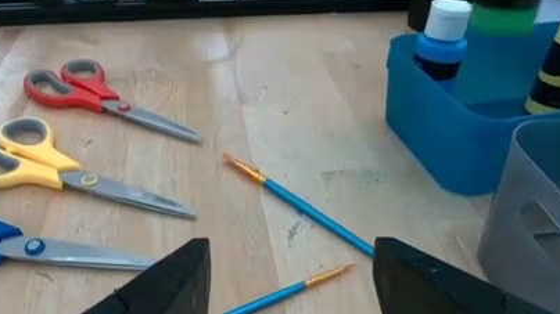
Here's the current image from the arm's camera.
Input: Distance from camera to pixel (x=259, y=15): does it exceed 100 cm?
Output: No
Input: Depth to pixel (x=513, y=277), please.
Output: 23.5 cm
Input: Is pixel (x=453, y=259) more in the foreground than pixel (x=268, y=313)?
Output: No
Input: Which of pixel (x=338, y=204) and pixel (x=248, y=57) is at the greater distance from the camera?
Output: Pixel (x=248, y=57)
Input: What's the camera's distance to pixel (x=508, y=313)?
Output: 6.8 cm
